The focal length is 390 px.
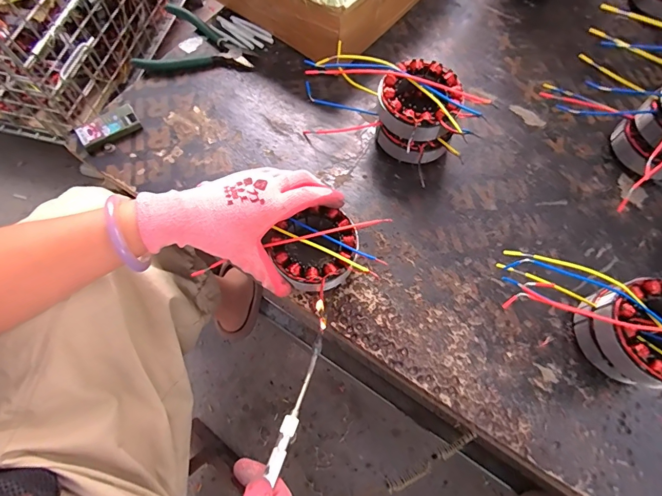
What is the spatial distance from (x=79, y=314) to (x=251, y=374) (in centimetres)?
59.3

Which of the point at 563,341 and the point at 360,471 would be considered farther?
the point at 360,471

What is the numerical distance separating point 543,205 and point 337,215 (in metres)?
0.238

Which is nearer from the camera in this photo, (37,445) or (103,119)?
(37,445)

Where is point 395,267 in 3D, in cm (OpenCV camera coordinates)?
(6.7, 2.1, 40.6)

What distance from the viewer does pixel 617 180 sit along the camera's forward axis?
1.495 feet

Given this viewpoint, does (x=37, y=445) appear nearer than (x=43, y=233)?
No

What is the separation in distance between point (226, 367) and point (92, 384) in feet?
1.782

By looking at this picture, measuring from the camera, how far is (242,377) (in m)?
0.898

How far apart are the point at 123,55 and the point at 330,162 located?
2.971 ft

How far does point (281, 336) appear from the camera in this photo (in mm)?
927

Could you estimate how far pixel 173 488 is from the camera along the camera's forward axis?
442mm

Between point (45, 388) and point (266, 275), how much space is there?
8.73 inches

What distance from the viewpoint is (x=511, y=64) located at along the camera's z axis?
1.716 feet

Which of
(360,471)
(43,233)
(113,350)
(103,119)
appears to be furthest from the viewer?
(360,471)

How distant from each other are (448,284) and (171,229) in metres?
0.270

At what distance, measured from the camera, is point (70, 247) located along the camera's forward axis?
0.310 metres

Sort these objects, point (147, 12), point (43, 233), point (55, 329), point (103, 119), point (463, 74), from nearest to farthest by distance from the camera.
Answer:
point (43, 233) < point (55, 329) < point (103, 119) < point (463, 74) < point (147, 12)

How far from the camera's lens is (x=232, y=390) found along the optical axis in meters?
0.884

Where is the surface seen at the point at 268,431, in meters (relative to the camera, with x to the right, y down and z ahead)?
(-0.133, 0.394, 0.835)

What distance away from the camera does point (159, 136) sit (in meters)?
0.456

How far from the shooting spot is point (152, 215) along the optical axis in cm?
31.4

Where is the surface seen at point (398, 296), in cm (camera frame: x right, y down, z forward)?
(6.8, 4.9, 39.2)
